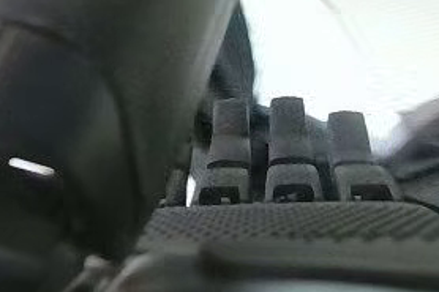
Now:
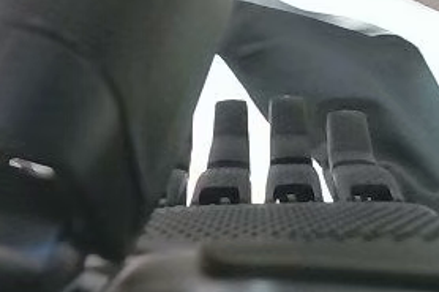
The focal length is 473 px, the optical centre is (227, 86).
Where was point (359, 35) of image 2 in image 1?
out of view
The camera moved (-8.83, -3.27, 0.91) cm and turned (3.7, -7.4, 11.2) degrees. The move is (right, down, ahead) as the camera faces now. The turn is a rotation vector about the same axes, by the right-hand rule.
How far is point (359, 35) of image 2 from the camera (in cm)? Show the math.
In image 1: out of view, so can't triangulate
Estimated depth ≈ 31.9 cm
